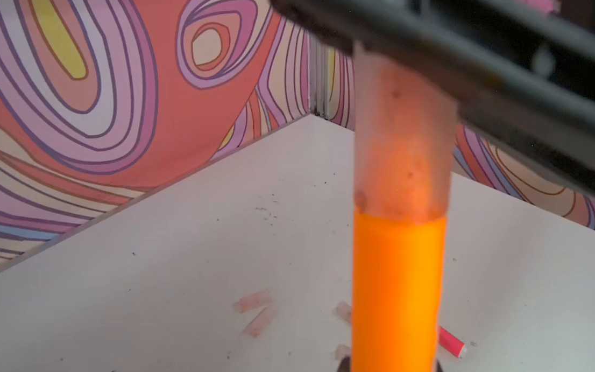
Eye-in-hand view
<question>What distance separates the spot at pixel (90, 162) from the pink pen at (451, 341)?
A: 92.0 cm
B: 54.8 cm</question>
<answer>B</answer>
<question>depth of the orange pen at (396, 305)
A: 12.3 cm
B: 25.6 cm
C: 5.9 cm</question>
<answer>C</answer>
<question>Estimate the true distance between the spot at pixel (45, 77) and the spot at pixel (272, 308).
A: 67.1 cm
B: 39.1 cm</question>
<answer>B</answer>
